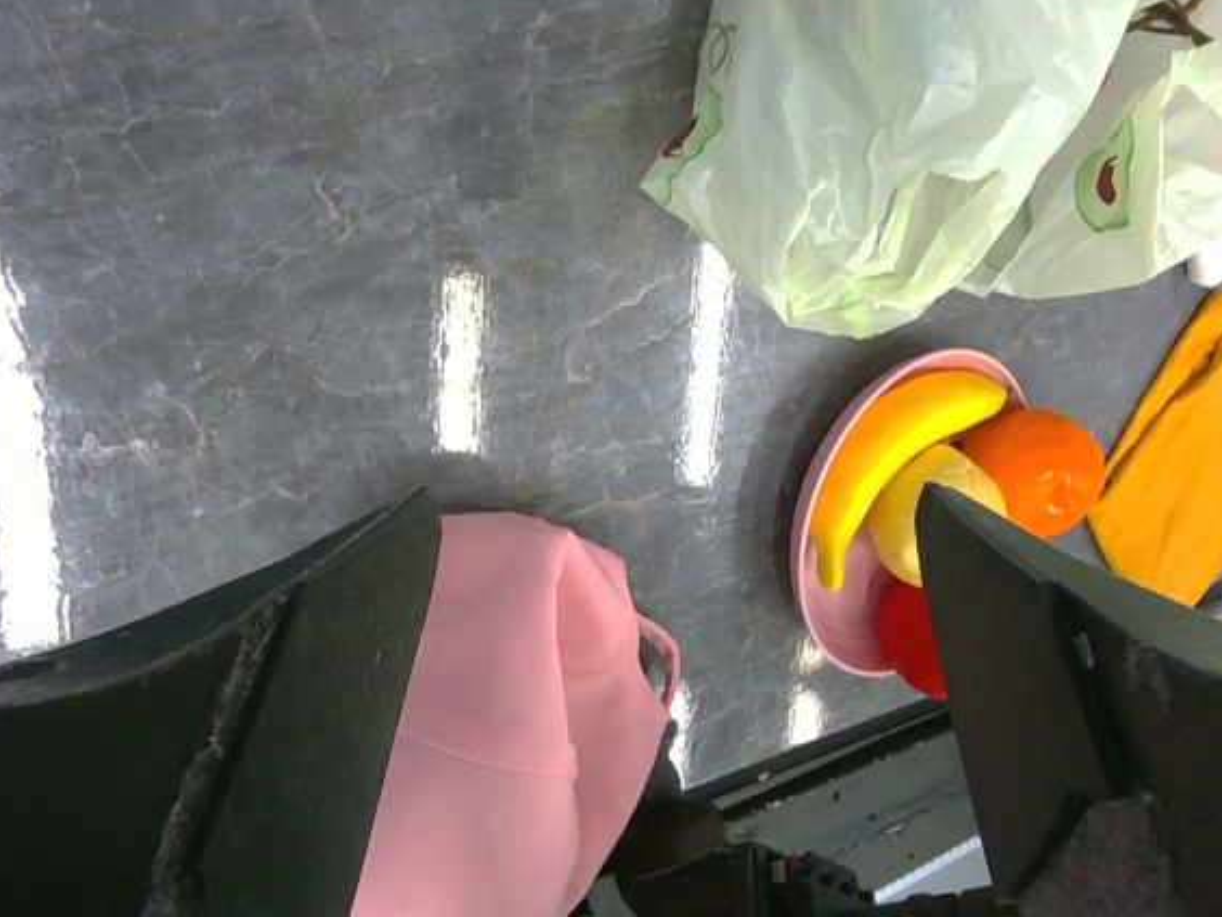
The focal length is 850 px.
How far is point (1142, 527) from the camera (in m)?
0.69
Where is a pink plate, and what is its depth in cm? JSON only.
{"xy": [837, 618], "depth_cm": 49.2}
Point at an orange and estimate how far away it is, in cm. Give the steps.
Pixel: (1041, 456)
Edge pixels: (1006, 412), (1080, 517)
Span in pixels = sqrt((1080 - 1006)^2 + (517 - 412)^2) = 128 px
Physical span: about 7.4 cm
Distance from the camera = focal length * physical span / span in pixels = 850 * 7.4 / 128 = 49.1 cm
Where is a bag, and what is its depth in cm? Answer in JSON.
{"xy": [915, 37], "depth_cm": 28.8}
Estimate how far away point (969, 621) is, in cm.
12.1
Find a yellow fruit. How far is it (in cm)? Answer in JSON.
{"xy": [939, 406], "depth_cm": 46.2}
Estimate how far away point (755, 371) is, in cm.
42.8
